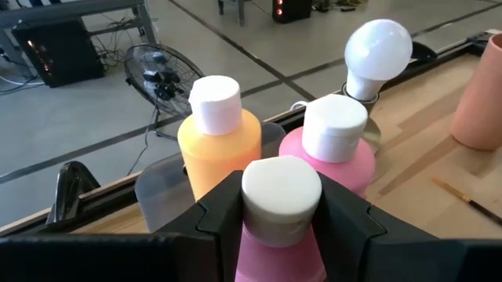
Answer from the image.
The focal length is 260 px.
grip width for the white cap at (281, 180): 2.4 cm
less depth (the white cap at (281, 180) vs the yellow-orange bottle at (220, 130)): The white cap
